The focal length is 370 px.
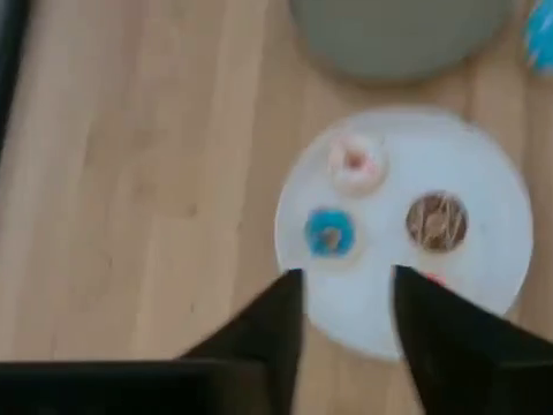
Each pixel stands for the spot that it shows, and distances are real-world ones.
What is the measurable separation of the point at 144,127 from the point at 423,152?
0.284 metres

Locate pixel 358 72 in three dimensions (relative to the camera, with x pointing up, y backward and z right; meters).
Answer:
(0.127, -0.346, 0.078)

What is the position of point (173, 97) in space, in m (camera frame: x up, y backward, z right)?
(0.116, -0.404, -0.107)

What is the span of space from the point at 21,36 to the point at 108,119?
0.179 metres

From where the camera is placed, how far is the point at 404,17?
13.40 inches

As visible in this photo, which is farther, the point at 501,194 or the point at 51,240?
the point at 51,240

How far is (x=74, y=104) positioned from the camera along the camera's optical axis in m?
0.441

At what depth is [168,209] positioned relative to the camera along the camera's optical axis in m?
0.385

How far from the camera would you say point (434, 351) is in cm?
7.4

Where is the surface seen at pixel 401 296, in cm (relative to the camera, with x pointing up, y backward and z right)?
(-2.3, -9.2, 3.2)

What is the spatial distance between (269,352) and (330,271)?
0.878 feet

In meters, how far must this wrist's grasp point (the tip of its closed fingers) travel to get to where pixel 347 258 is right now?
0.218

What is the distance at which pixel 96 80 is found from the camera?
438 mm

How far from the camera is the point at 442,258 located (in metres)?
0.298

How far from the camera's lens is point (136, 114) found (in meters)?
0.414

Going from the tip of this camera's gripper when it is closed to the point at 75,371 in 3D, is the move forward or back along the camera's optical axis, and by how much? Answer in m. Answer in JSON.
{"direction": "back", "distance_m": 0.072}

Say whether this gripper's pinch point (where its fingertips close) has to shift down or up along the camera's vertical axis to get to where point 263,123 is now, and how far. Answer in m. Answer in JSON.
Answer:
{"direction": "up", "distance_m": 0.102}

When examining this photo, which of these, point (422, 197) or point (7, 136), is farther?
point (7, 136)

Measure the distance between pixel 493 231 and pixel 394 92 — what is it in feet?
0.493

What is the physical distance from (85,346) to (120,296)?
0.063 meters

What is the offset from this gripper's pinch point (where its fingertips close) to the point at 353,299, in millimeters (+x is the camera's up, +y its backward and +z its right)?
(-58, -206, 46)

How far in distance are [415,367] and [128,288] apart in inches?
13.89

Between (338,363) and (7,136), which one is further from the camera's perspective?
(7,136)

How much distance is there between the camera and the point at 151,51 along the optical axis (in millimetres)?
424

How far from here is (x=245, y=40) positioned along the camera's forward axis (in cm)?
39.1
